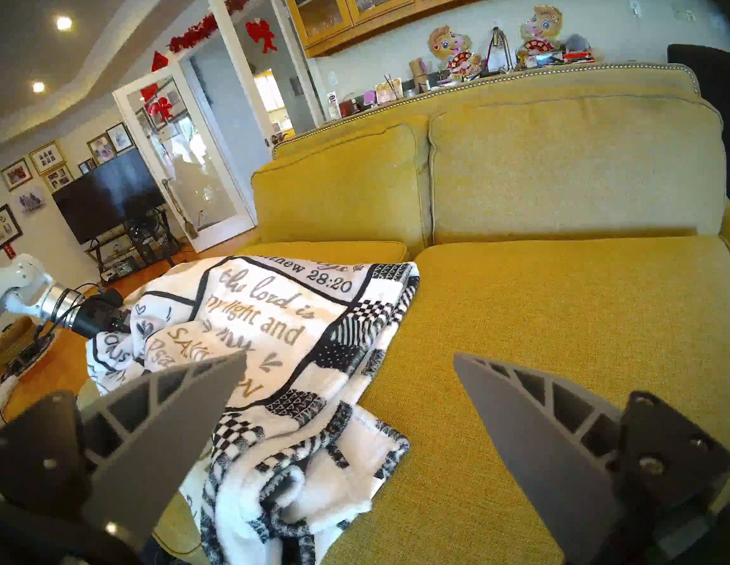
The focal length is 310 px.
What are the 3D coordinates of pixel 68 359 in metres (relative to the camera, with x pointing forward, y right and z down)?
(2.365, -2.748, 0.741)

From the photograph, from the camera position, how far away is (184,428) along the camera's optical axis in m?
0.074

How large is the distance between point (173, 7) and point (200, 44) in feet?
1.400

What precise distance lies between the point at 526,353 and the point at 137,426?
365 millimetres

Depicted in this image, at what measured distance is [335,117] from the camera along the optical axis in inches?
84.15

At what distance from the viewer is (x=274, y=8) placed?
193.5 centimetres

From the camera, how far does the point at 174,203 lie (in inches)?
131.88

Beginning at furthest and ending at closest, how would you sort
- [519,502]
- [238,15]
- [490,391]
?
[238,15] > [519,502] > [490,391]

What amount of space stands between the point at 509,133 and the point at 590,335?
1.505 feet

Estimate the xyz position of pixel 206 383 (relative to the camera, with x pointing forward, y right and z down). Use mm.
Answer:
(85, -46, 29)

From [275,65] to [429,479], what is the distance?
8.769 ft

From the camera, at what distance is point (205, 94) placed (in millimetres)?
3003

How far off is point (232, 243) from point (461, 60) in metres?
2.917

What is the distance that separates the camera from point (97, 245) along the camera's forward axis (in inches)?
148.62

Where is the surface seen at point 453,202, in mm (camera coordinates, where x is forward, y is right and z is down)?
(717, 208, -186)

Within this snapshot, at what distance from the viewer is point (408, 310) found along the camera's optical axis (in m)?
0.469

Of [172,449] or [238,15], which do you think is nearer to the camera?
[172,449]

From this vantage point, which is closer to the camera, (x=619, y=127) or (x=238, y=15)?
(x=619, y=127)

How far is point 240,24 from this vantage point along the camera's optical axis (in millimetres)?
1786

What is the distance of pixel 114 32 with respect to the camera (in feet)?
7.212

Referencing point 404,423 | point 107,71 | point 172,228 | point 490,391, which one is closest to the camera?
point 490,391

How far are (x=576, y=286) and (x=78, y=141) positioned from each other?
5742 millimetres
